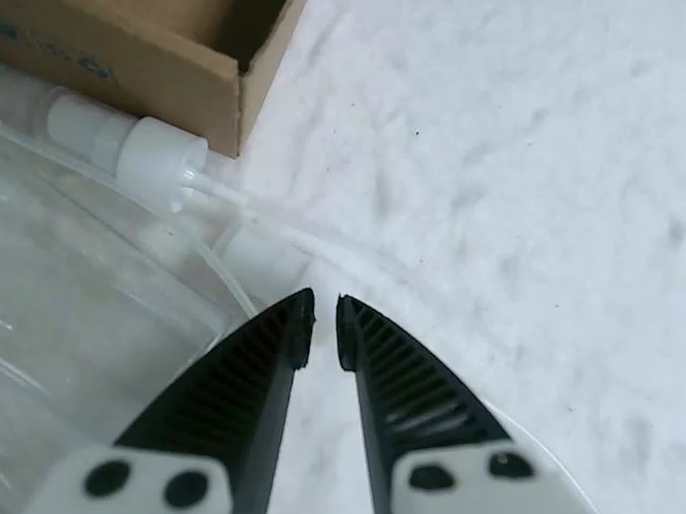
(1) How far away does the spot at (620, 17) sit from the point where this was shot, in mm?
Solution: 217 mm
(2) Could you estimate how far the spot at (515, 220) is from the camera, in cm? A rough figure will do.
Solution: 18 cm
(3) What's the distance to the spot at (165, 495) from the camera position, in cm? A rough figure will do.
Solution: 7 cm
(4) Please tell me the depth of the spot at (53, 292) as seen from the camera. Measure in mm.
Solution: 147 mm
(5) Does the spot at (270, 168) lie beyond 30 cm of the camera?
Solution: No
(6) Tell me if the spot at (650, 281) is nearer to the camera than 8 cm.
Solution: No
